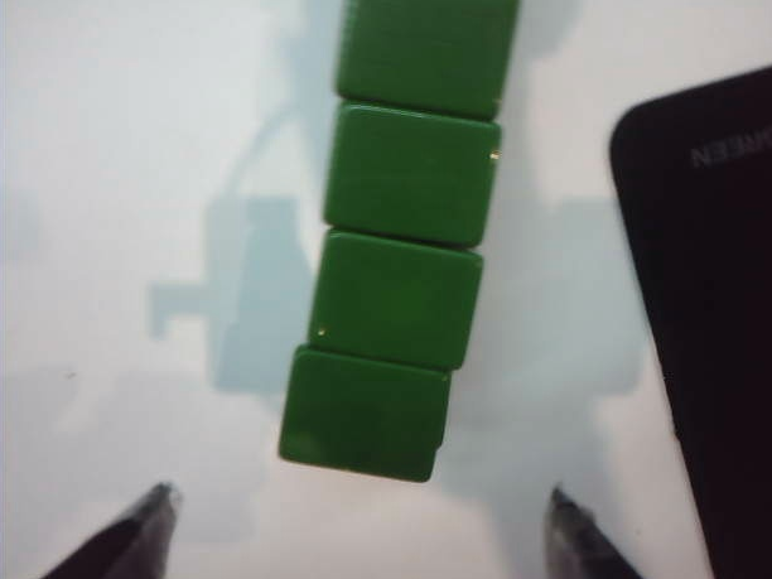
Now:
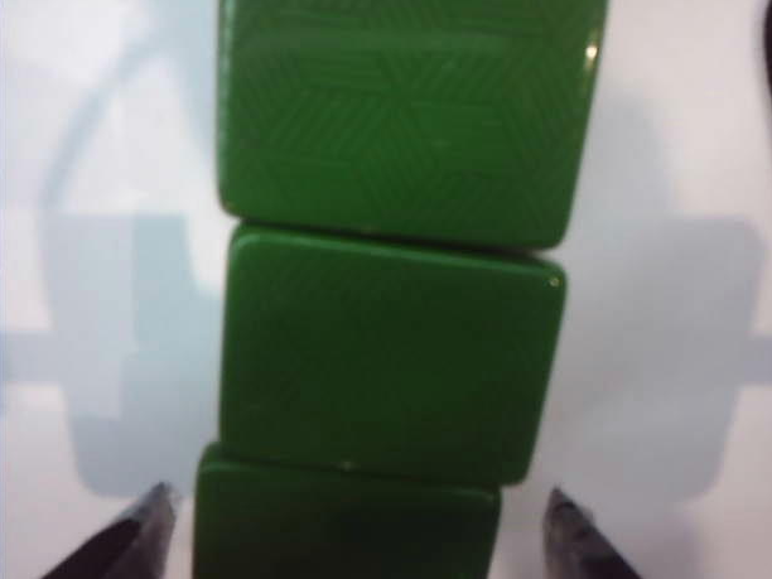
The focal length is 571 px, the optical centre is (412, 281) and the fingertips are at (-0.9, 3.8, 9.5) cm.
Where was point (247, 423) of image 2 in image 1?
[325, 329]
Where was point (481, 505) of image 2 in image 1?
[439, 380]
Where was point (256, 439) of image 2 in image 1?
[328, 338]
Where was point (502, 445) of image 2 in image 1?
[450, 346]
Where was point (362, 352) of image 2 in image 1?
[383, 293]
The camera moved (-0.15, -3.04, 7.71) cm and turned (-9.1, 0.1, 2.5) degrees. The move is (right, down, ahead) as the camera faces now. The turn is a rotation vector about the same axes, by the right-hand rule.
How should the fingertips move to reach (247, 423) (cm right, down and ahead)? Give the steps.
In image 1: (325, 329)
Lens distortion: small
With the camera's turn undone = (325, 329) rotated by (9.1, -0.1, -2.5) degrees = (324, 242)
Parallax in y = 242 - 423 = -181 px
Pixels from centre = 242 - 281 = -39 px
Depth = (focal length · move down - pixels from centre · move ahead) / parallax = (571 · (-3.04) - (-39) · 7.71) / (-181) = (-1735.84 - (-300.69)) / (-181) = -1435.15 / (-181) = 7.9 cm
Right of the camera = (x - centre x) · depth / focal length = (247 - 412) · 7.9 / 571 = -2.3 cm
Down from the camera = (y - centre y) · depth / focal length = (423 - 281) · 7.9 / 571 = 2.0 cm
Offset = (right, down, depth) - fingertips = (-2.3, 2.0, 7.9) - (-0.9, 3.8, 9.5) = (-1.4, -1.8, -1.6) cm
Between the fingers? no
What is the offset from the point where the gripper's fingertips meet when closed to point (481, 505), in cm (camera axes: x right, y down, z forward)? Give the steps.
In image 1: (439, 380)
Lens distortion: small
With the camera's turn undone = (439, 380) rotated by (9.1, -0.1, -2.5) degrees = (440, 287)
Parallax in y = 287 - 505 = -218 px
Pixels from centre = 287 - 281 = 6 px
Depth = (focal length · move down - pixels from centre · move ahead) / parallax = (571 · (-3.04) - 6 · 7.71) / (-218) = (-1735.84 - 46.26) / (-218) = -1782.1 / (-218) = 8.2 cm
Right of the camera = (x - centre x) · depth / focal length = (481 - 412) · 8.2 / 571 = 1.0 cm
Down from the camera = (y - centre y) · depth / focal length = (505 - 281) · 8.2 / 571 = 3.2 cm
Offset = (right, down, depth) - fingertips = (1.0, 3.2, 8.2) - (-0.9, 3.8, 9.5) = (1.9, -0.6, -1.3) cm
Between the fingers? maybe
